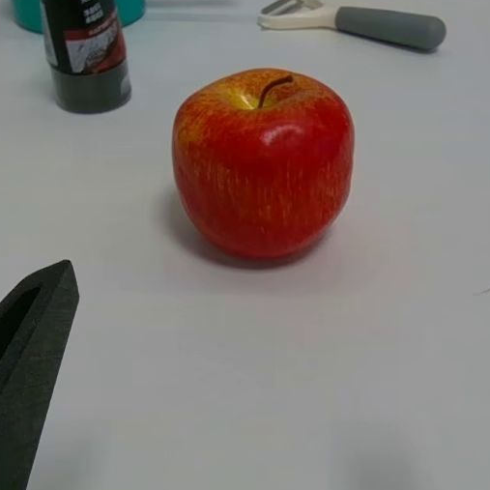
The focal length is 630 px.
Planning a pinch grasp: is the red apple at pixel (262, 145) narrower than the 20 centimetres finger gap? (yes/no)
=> yes
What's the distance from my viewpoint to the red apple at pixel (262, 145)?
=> 9.3 inches
